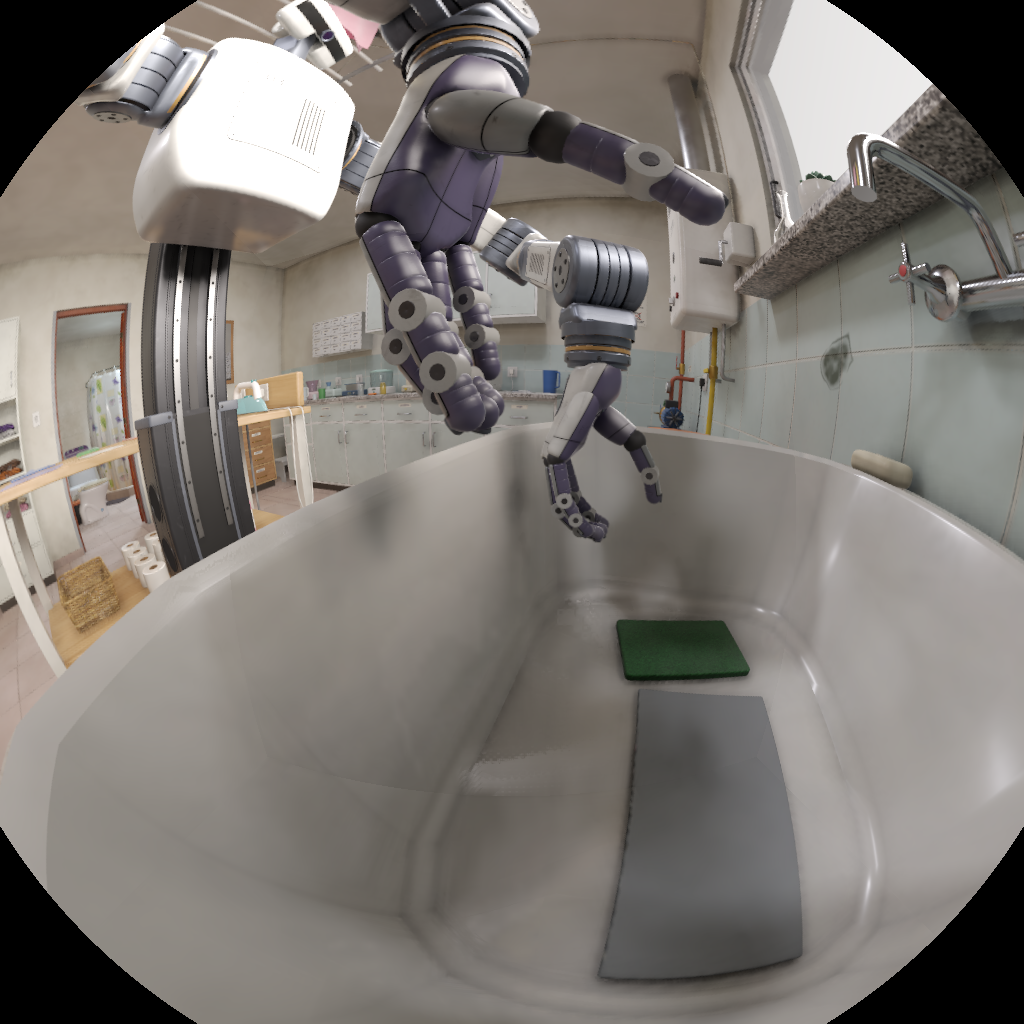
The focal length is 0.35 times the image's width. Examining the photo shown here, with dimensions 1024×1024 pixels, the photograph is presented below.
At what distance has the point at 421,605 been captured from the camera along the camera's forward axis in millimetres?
205

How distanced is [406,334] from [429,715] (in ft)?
0.709

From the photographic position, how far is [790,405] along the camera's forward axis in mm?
621

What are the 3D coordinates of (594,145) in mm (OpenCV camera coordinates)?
(27, -119, 72)

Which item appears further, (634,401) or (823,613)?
(634,401)

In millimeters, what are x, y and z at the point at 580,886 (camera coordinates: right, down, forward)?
(44, 242, 141)

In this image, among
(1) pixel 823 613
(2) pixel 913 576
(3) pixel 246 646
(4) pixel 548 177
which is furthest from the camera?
(4) pixel 548 177

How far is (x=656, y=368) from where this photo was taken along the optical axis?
7.830 feet

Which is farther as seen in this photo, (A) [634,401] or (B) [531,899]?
(A) [634,401]

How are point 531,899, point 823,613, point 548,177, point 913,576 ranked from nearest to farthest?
1. point 531,899
2. point 913,576
3. point 823,613
4. point 548,177

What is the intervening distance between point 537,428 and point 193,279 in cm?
56.2

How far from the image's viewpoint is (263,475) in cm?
307.5

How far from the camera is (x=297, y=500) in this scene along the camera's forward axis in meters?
2.833

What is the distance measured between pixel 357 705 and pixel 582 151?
0.240 m

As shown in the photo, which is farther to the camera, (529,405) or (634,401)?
(634,401)

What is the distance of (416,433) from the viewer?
2.586 m

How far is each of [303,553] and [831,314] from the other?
801 millimetres

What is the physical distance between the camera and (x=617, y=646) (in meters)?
0.384

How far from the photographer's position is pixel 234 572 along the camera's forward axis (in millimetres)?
90

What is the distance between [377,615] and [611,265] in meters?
0.298

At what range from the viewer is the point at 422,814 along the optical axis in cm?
18.0

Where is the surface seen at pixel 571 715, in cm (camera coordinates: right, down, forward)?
(5.4, 18.6, 29.3)

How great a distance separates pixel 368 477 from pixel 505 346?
155.3 centimetres
